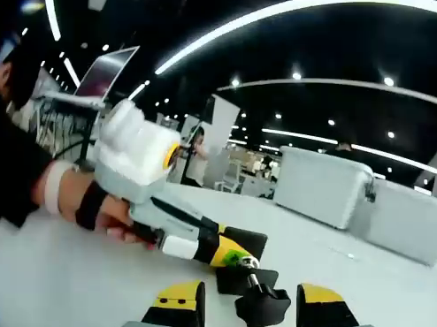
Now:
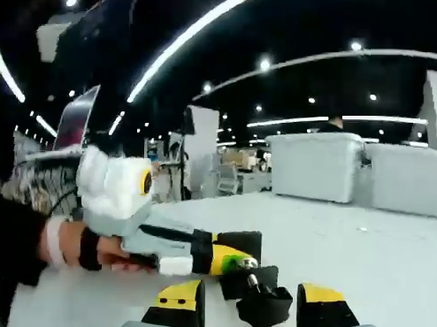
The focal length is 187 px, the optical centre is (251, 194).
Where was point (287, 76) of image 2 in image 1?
[315, 93]
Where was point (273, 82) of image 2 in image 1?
[300, 95]
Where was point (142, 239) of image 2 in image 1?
[152, 211]
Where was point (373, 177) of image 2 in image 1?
[374, 211]
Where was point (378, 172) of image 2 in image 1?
[379, 207]
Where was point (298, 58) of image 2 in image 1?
[330, 78]
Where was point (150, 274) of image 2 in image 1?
[149, 250]
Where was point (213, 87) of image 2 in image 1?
[241, 83]
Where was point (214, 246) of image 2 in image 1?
[221, 237]
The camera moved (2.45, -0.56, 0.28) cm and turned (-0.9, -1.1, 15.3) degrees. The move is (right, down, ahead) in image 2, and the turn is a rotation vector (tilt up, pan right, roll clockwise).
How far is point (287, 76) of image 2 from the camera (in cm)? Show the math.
Match in image 1: (315, 93)
Lens distortion: too large to triangulate
Estimated depth ≈ 317.9 cm
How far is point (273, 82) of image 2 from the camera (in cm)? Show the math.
Match in image 1: (300, 95)
Lens distortion: too large to triangulate
Estimated depth ≈ 347.4 cm
